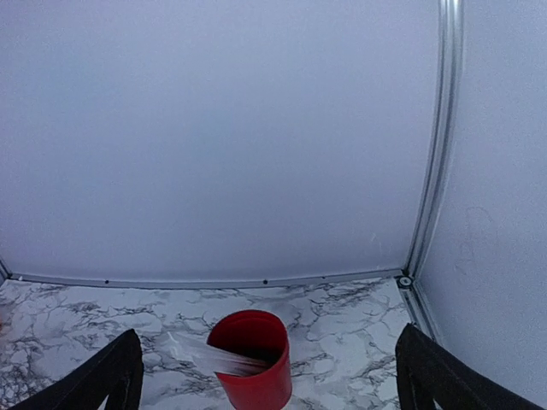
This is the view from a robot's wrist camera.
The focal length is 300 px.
To bring the tool in line with the red cup, nudge it left.
